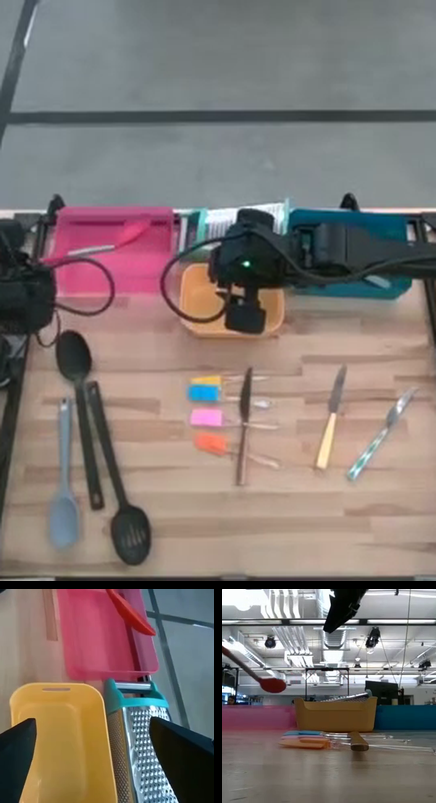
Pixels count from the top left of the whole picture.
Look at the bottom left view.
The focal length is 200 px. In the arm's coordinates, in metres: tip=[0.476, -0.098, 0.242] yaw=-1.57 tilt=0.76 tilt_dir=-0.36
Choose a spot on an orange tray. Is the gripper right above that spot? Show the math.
Orange tray: pixel (59, 731)
Going straight down, the gripper lands at: (38, 751)
Gap right in the picture ≈ 0.034 m
Gap up in the picture ≈ 0.035 m
Picture right, in the arm's axes = (cos(yaw), sin(yaw)) = (cos(-1.57), sin(-1.57)) = (0.001, -1.000)
Picture up, in the arm's axes = (-sin(yaw), cos(yaw)) = (1.000, 0.001)
Move = gap right × picture right + gap up × picture up = 0.034 × (0.001, -1.000) + 0.035 × (1.000, 0.001) = (0.035, -0.034) m
Target = tip + move = (0.476, -0.098) + (0.035, -0.034) = (0.511, -0.132) m
Length of the move = √(0.035² + (-0.034)²) = 0.049 m
Lined up (within 0.02 m)? 0.049 ≥ 0.02, so no
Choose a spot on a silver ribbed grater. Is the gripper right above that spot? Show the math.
Silver ribbed grater: pixel (142, 749)
Going straight down, the gripper lands at: (38, 751)
Gap right in the picture ≈ 0.149 m
Gap up in the picture ≈ 0.002 m
Picture right, in the arm's axes = (cos(yaw), sin(yaw)) = (cos(-1.57), sin(-1.57)) = (0.001, -1.000)
Picture up, in the arm's axes = (-sin(yaw), cos(yaw)) = (1.000, 0.001)
Move = gap right × picture right + gap up × picture up = 0.149 × (0.001, -1.000) + 0.002 × (1.000, 0.001) = (0.002, -0.149) m
Target = tip + move = (0.476, -0.098) + (0.002, -0.149) = (0.478, -0.247) m
Length of the move = √(0.002² + (-0.149)²) = 0.149 m
Lined up (within 0.02 m)? 0.149 ≥ 0.02, so no
